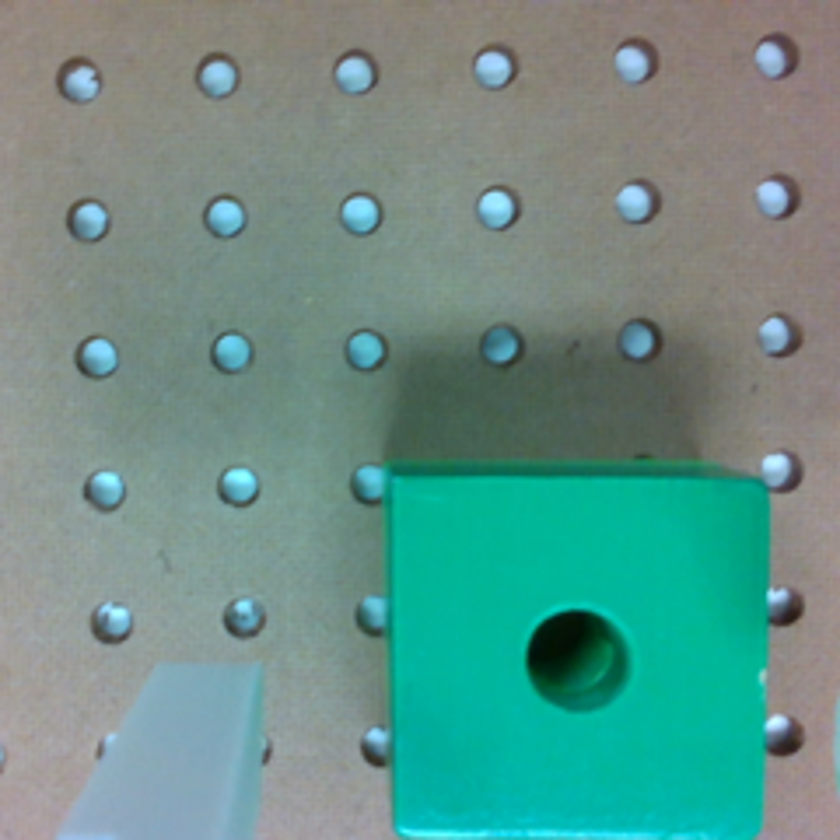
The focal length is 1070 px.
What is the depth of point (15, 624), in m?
0.20
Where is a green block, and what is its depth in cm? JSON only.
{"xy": [582, 624], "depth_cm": 19.1}
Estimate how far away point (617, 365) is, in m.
0.20
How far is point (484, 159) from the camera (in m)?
0.20
